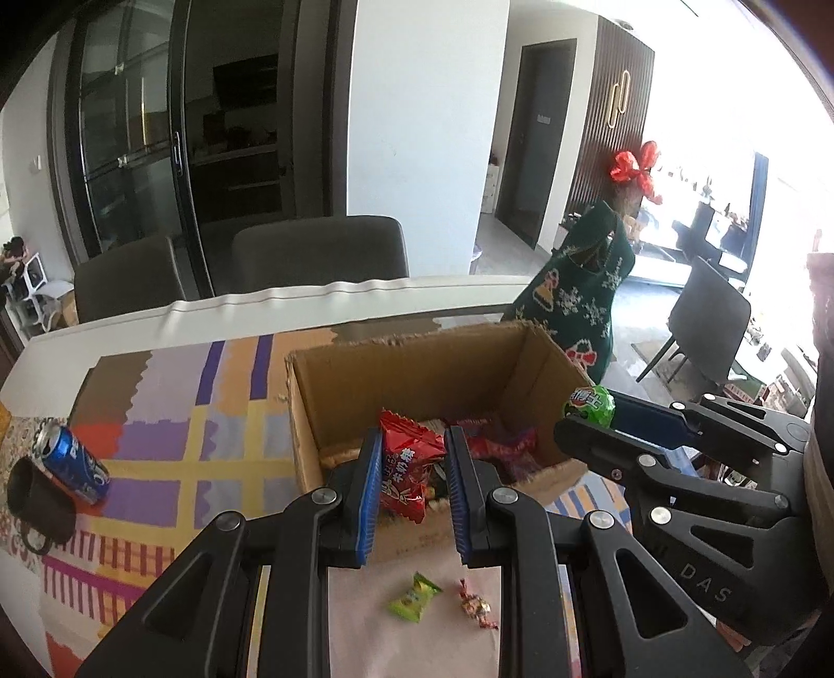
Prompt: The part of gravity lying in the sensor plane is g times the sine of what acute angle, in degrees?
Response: 50°

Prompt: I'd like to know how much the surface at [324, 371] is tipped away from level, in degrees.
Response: 90°

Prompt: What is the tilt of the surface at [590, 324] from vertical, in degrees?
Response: 20°

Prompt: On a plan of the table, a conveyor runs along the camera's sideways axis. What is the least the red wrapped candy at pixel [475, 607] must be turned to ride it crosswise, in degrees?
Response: 40°

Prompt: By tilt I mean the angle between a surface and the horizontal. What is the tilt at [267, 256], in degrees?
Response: 63°

